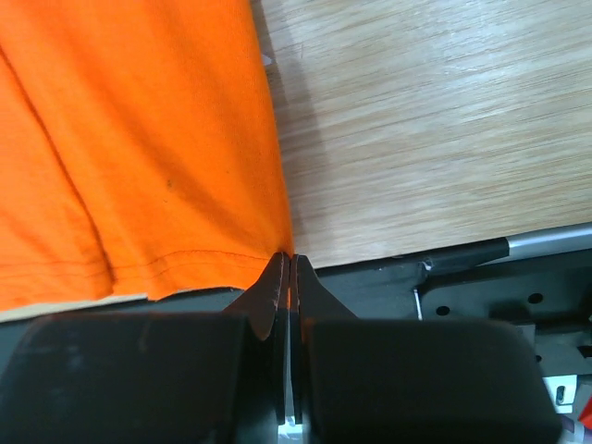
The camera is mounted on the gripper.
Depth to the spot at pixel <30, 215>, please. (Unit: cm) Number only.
17.5
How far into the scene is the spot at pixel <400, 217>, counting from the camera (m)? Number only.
0.161
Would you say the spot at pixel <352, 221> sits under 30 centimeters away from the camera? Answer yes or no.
yes
